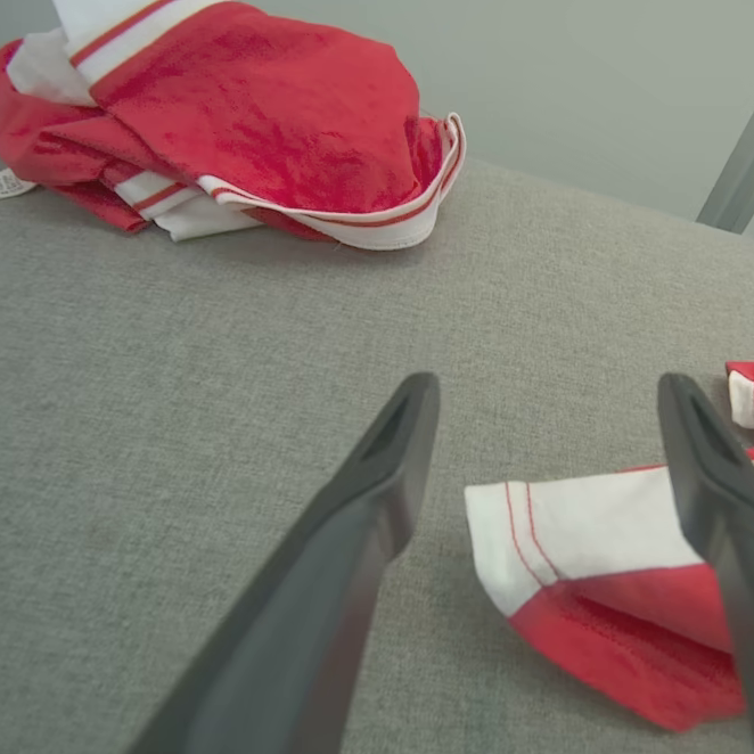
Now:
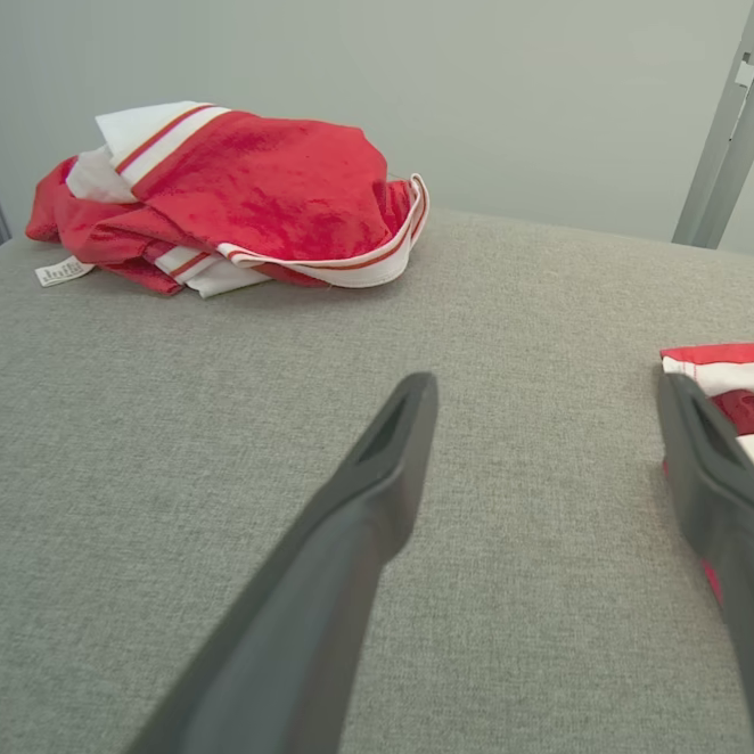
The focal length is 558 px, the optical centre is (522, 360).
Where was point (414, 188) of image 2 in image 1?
[450, 131]
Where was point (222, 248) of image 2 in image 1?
[205, 182]
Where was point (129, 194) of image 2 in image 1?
[87, 95]
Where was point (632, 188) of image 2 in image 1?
[664, 157]
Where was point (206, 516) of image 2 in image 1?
[162, 559]
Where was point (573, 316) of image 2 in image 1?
[625, 311]
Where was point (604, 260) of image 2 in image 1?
[652, 242]
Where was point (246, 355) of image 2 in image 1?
[227, 327]
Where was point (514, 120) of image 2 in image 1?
[546, 62]
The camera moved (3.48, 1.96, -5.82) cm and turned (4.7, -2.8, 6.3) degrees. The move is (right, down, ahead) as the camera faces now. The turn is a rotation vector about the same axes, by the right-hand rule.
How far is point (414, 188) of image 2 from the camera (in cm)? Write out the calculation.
Match in image 1: (450, 131)
Lens distortion: small
Without the rotation = (450, 131) rotated by (-4.7, 2.8, -6.3) degrees = (458, 191)
Disparity in x = 458 - 414 = 44 px
Pixels from centre = 458 - 522 = -64 px
Depth = (focal length × move right - pixels from centre × move ahead) / disparity = (558 × 3.48 - (-64) × (-5.82)) / 44 = (1941.84 - 372.48) / 44 = 1569.36 / 44 = 35.7 cm
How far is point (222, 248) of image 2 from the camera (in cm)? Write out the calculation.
Match in image 1: (205, 182)
Lens distortion: small
Without the rotation = (205, 182) rotated by (-4.7, 2.8, -6.3) degrees = (232, 268)
Disparity in y = 268 - 248 = 20 px
Pixels from centre = 268 - 360 = -92 px
Depth = (focal length × move down - pixels from centre × move ahead) / disparity = (558 × 1.96 - (-92) × (-5.82)) / 20 = (1093.68 - 535.44) / 20 = 558.24 / 20 = 27.9 cm
